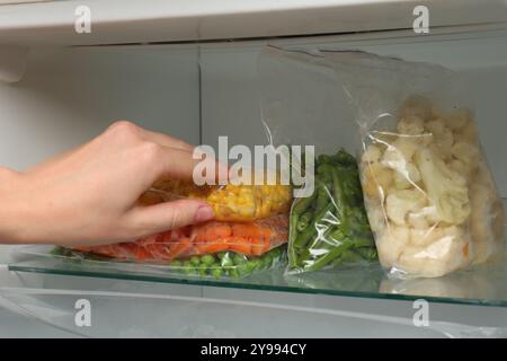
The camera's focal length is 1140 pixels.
The spot at pixel x=350, y=166 and the cauliflower floret at x=443, y=188: distance (mm)? 118 mm
Find the distance between the green bean at x=311, y=228 and the camera. I need it in mm. 1041 mm
Estimate the camera's range to the cauliflower floret at x=443, y=188. I need it in mm. 991 mm
Compute the depth of the plastic bag with green bean at x=335, y=170 in camera coordinates. I need it in mm. 1063 mm
I'd like to know the distance between the spot at pixel x=108, y=10 and the green bean at x=311, y=228. I need it in mm. 267 mm
Along the optical axis, what's the offset from the spot at pixel x=108, y=10 to the spot at pixel x=69, y=96 (mm)? 280 mm
Find out if the spot at pixel x=257, y=243 is farther than 600 mm from the camera yep
